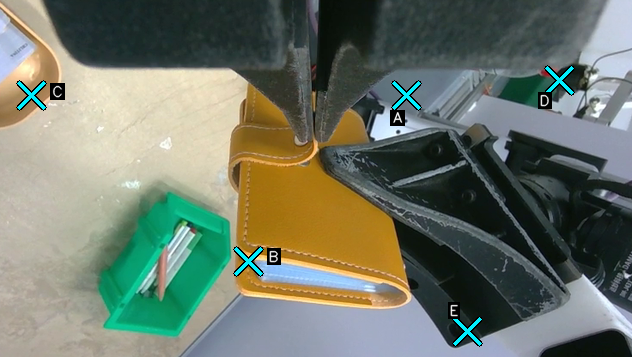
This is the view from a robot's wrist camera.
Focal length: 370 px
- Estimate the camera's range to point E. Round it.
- Roughly 19 cm.
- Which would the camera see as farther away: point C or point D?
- Point D.
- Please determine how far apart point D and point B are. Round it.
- Roughly 171 cm.
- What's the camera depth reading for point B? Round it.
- Roughly 13 cm.
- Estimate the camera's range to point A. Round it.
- Roughly 82 cm.
